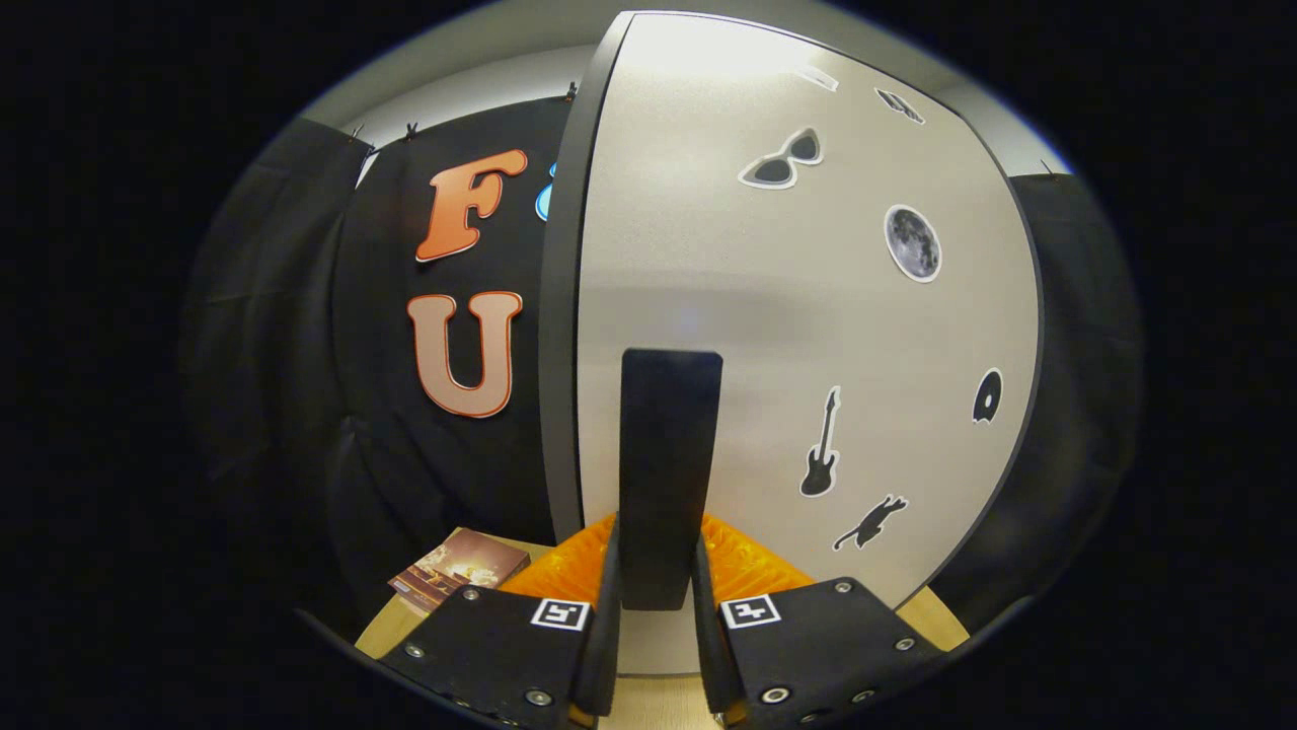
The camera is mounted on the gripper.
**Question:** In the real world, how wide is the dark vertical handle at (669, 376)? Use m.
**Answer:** around 0.028 m

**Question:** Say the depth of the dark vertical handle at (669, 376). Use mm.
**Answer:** around 95 mm

